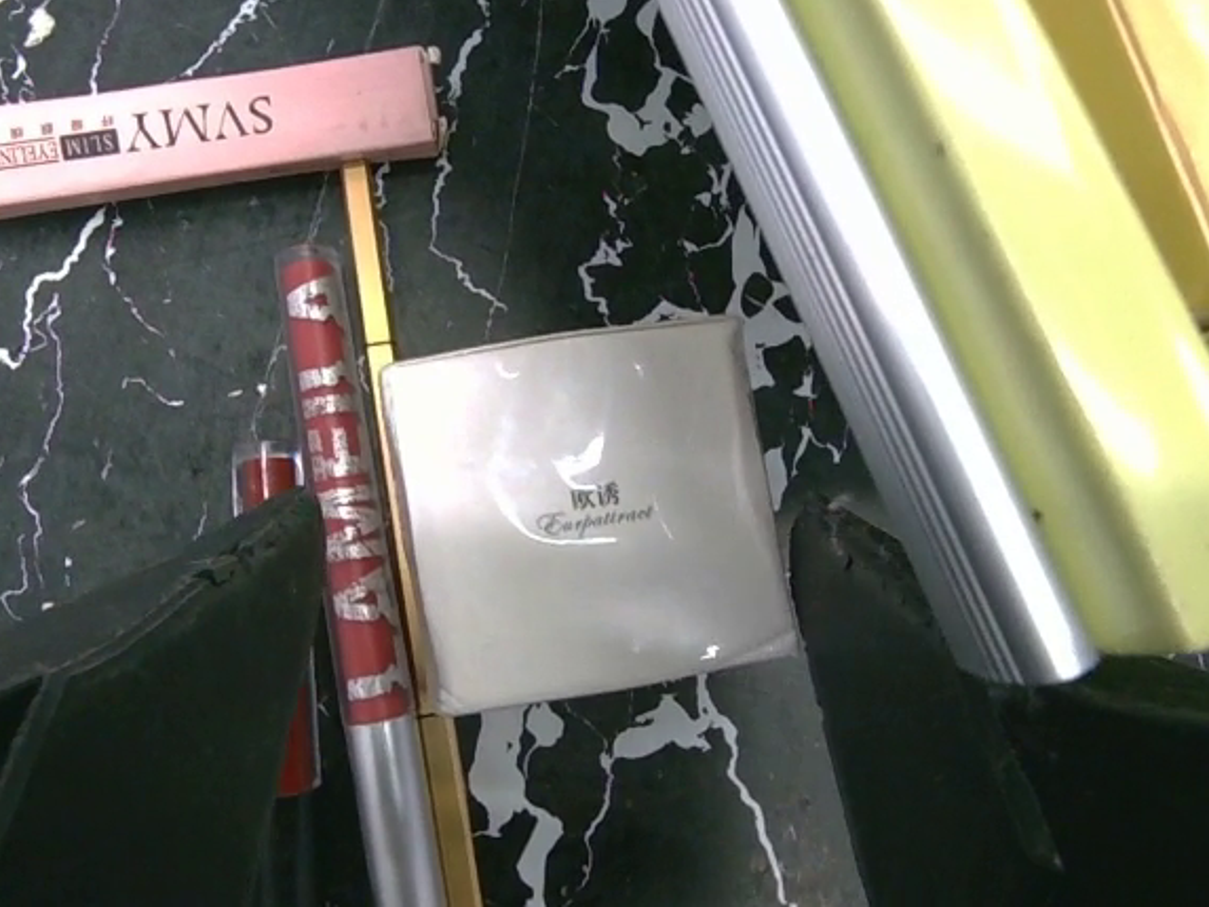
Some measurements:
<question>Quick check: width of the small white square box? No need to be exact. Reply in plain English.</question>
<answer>It's about 56 millimeters across.</answer>
